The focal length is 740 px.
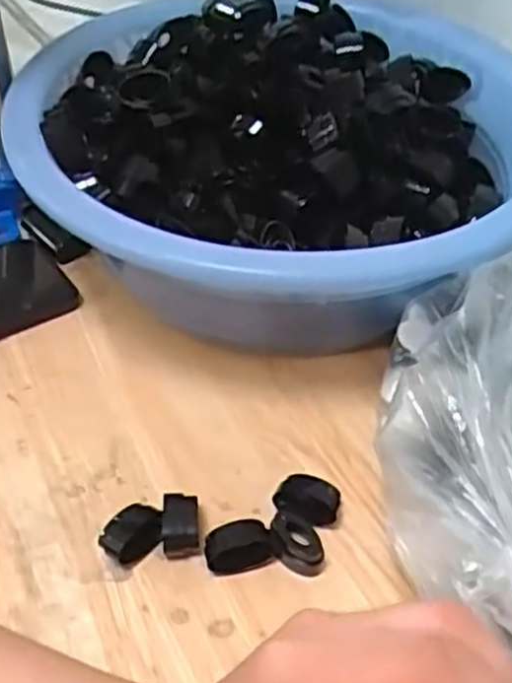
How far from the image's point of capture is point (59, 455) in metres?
0.415

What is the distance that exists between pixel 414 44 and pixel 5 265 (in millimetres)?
378

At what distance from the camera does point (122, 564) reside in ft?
1.182

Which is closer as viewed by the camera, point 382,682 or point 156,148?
point 382,682

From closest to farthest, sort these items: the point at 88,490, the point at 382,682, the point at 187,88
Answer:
1. the point at 382,682
2. the point at 88,490
3. the point at 187,88

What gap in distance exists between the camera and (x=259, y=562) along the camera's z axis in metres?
0.354

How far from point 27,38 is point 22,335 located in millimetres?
247

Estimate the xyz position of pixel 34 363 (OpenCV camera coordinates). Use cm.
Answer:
(-13.9, 1.4, 46.7)

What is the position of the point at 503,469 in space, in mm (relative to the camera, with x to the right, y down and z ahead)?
(95, 49, 282)

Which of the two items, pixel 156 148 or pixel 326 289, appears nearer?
pixel 326 289

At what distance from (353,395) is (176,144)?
0.714 ft

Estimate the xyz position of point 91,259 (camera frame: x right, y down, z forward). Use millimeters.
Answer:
(-121, -59, 557)

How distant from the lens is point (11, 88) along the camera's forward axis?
50.7cm

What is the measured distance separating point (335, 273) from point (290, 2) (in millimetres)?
350

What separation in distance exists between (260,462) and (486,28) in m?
0.408

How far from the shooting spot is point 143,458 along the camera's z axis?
1.362ft

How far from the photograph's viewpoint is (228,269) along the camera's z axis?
373 millimetres

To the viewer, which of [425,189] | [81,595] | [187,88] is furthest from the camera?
[187,88]

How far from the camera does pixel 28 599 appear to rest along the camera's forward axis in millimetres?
349

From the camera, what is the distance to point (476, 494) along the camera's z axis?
286 millimetres

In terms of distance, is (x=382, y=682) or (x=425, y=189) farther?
(x=425, y=189)

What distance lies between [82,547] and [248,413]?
13.1 cm

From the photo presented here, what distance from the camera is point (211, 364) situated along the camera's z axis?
1.569 ft
